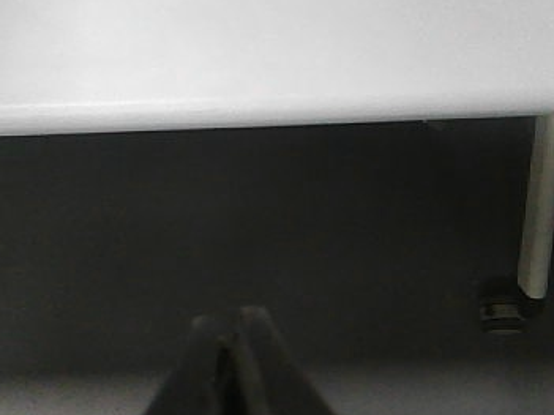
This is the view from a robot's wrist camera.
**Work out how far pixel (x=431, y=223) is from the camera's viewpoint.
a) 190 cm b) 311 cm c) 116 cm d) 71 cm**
c)

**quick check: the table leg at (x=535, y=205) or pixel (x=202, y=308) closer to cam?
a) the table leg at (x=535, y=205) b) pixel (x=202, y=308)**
a)

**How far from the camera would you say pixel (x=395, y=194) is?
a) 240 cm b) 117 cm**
b)

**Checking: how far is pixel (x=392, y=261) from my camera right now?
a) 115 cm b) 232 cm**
a)

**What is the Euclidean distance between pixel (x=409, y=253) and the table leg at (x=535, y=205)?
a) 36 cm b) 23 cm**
b)

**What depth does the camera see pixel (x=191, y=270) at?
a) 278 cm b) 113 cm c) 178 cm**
b)

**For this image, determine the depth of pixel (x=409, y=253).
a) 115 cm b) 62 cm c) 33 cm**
a)

